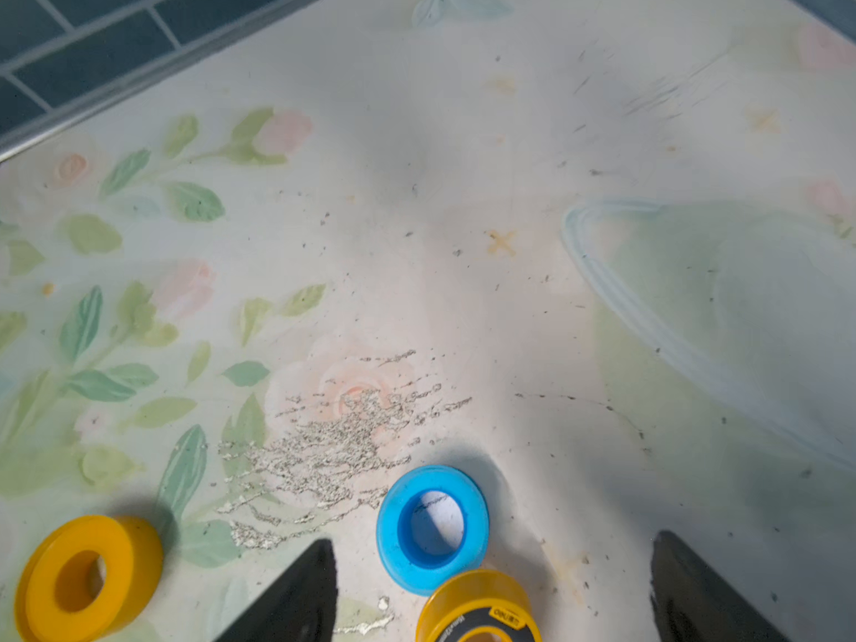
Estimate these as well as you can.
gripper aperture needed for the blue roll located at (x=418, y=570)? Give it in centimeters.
5.6 centimeters
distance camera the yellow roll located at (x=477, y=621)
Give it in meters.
0.161 meters
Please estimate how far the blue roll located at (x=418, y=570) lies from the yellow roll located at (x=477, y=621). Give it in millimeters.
35 millimeters
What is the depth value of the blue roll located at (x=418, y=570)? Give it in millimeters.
179 millimeters
